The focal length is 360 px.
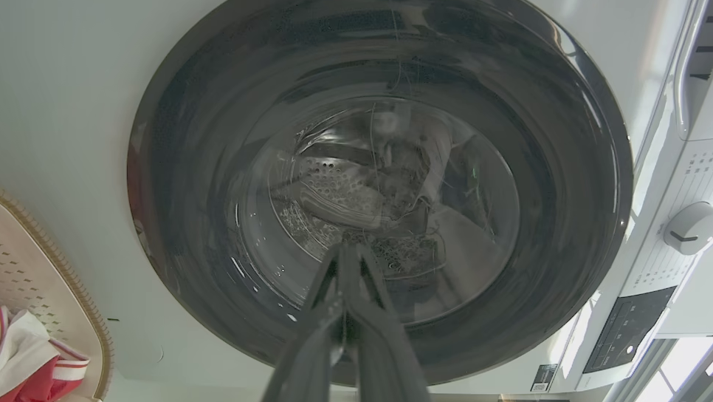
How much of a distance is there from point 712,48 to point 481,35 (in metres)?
0.200

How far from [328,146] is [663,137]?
12.51 inches

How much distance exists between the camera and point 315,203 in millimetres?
431

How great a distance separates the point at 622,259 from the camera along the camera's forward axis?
1.307ft

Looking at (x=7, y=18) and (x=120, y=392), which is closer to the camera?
(x=7, y=18)

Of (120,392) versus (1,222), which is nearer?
(1,222)

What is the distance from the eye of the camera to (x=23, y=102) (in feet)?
1.146

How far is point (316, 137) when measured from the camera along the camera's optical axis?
383 millimetres

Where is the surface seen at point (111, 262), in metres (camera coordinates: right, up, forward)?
(-0.316, -0.078, 0.436)

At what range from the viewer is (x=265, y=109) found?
34.2cm

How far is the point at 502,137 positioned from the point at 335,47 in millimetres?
163

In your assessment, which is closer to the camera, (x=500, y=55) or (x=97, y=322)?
(x=500, y=55)

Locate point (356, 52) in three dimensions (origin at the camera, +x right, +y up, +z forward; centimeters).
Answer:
(-0.1, 12.1, 30.7)

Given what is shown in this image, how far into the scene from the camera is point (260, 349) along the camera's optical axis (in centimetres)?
46.3

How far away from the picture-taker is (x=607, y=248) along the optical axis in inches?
13.56

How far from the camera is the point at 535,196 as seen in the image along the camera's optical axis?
349 mm

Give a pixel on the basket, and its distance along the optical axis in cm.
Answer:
(23,272), 35.7 cm

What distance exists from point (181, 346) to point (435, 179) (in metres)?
0.440
